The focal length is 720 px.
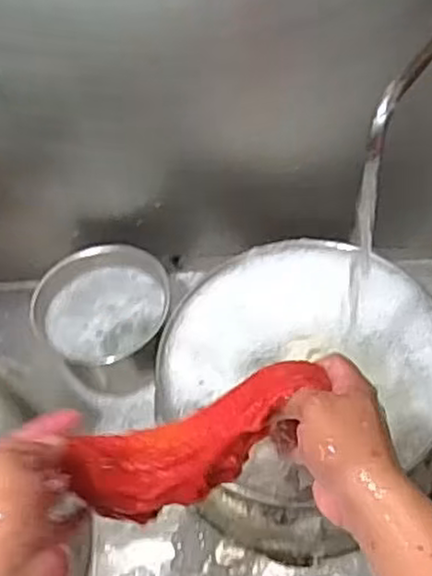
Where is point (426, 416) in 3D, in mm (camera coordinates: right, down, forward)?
(231, 141, 760)

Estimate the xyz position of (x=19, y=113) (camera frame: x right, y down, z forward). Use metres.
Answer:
(-0.229, -0.201, 0.945)

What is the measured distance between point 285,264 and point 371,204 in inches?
10.65

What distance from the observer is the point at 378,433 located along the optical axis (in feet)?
1.592

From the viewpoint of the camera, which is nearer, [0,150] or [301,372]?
[301,372]

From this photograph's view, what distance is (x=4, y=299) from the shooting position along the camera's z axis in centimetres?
112.6

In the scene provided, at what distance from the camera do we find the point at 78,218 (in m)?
1.039

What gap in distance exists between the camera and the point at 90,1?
2.934 feet

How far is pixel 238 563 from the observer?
0.826m

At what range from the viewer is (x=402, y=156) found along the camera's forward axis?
34.76 inches

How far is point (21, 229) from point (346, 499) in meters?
0.709

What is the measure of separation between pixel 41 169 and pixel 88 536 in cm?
47.1

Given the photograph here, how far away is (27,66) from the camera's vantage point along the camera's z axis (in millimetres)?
920

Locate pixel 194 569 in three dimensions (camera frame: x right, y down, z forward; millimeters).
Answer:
(-28, 338, 830)

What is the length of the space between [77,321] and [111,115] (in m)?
0.260

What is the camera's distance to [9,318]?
1.095 m

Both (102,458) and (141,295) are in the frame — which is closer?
(102,458)

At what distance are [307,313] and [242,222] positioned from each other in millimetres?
213

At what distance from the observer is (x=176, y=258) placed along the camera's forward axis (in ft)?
3.467

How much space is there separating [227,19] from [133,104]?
0.156 meters
